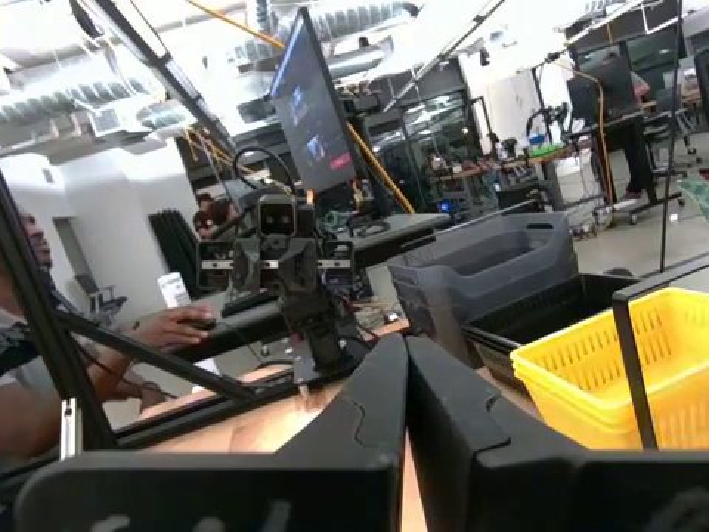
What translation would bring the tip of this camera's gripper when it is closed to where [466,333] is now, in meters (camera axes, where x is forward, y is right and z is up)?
(0.388, 0.104, -0.051)

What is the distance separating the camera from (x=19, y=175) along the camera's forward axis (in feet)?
14.682

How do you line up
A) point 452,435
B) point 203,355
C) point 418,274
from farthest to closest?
point 203,355, point 418,274, point 452,435

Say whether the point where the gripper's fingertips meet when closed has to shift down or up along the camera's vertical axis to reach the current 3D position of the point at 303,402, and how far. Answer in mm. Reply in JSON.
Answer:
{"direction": "down", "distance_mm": 178}

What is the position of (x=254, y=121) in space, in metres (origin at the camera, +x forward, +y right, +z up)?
(4.612, -0.950, 1.378)

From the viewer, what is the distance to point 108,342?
0.689 m

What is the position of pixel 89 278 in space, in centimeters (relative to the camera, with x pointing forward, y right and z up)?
(496.3, -272.4, -12.9)

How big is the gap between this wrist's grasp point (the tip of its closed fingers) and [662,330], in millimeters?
358

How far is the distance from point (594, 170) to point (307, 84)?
3771 mm

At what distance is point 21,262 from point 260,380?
0.379m

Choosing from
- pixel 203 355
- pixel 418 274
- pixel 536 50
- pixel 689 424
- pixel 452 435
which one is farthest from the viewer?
pixel 536 50

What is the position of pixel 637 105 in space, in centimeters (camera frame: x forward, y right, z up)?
(375.7, 226.0, 127.9)

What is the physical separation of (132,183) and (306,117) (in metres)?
4.322

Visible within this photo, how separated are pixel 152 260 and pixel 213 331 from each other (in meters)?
4.374

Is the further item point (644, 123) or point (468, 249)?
point (644, 123)

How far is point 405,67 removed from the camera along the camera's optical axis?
4777mm

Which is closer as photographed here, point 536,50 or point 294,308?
point 294,308

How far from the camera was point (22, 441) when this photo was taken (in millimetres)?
750

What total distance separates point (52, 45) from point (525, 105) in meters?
4.167

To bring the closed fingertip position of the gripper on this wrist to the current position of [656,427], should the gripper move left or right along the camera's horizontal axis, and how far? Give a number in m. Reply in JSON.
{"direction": "right", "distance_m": 0.161}

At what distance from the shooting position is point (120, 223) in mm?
4950

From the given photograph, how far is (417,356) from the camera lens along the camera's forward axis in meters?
0.092

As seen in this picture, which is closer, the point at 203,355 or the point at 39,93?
the point at 203,355

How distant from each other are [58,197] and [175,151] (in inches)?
47.80

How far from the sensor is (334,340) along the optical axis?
746 mm

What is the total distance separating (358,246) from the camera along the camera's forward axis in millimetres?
1098

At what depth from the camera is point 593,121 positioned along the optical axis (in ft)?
12.933
